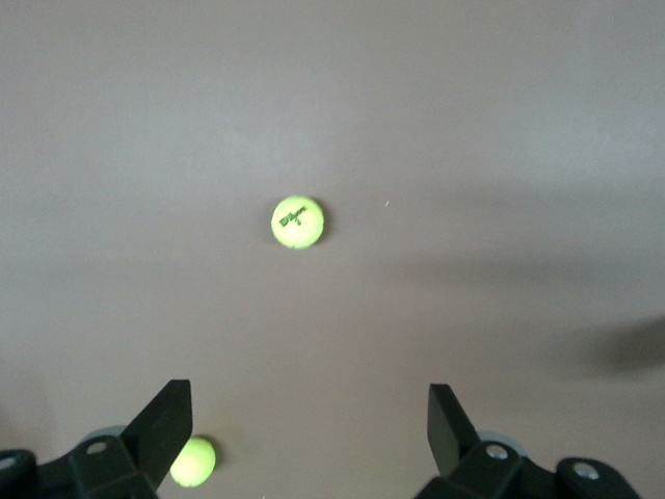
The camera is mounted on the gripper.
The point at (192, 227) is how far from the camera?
23.1 inches

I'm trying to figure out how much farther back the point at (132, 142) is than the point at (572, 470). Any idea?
18.7 inches

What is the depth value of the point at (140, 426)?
4.6 inches

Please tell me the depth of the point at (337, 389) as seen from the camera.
24.4 inches

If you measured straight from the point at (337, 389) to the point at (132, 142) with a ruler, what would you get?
18.6 inches

